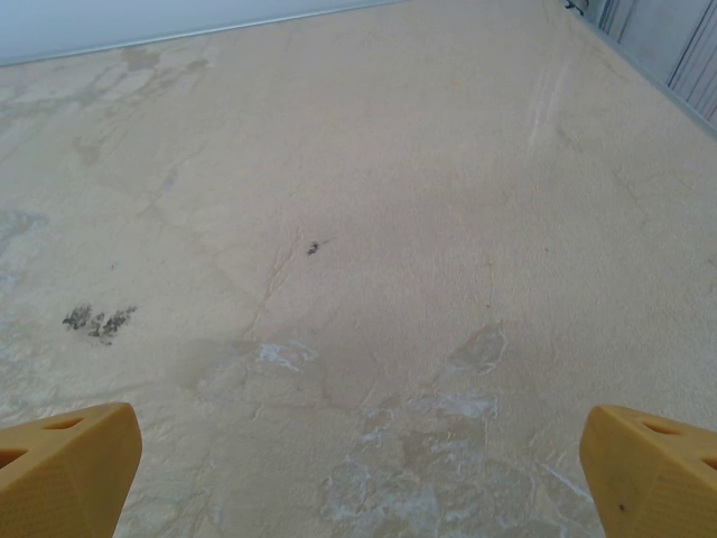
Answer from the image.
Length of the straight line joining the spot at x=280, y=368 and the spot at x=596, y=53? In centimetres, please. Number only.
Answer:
29.2
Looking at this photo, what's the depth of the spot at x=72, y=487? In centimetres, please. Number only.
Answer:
7.5
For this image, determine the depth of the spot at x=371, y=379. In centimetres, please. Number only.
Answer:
16.6
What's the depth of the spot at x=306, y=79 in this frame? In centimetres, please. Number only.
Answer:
30.3
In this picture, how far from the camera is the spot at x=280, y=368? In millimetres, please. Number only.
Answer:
172
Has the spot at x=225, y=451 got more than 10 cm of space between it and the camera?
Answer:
Yes
